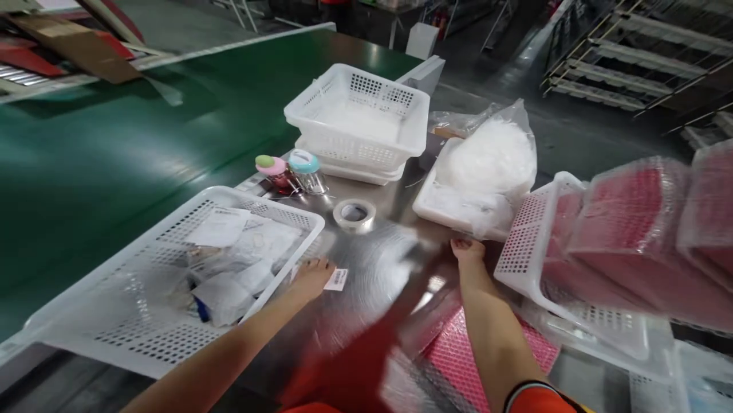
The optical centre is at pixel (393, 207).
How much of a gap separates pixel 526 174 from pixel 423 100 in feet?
1.414

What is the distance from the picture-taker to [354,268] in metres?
0.515

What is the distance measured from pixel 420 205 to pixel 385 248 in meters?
0.210

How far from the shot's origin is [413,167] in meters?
0.790

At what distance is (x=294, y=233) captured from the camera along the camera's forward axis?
1.755 ft

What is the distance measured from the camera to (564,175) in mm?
414

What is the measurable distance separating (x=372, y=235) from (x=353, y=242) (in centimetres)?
6.4

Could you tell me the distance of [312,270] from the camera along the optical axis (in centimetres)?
41.4

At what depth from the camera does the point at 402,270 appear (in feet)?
1.695

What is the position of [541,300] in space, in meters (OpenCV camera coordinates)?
(0.223, 0.185, 0.274)

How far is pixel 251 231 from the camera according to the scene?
0.506 metres

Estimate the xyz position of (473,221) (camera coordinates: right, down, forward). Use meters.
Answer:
(0.196, 0.044, 0.447)

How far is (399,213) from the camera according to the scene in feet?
2.451

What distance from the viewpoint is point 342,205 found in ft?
1.794

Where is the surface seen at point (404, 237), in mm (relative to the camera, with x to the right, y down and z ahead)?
(35, 124, 578)
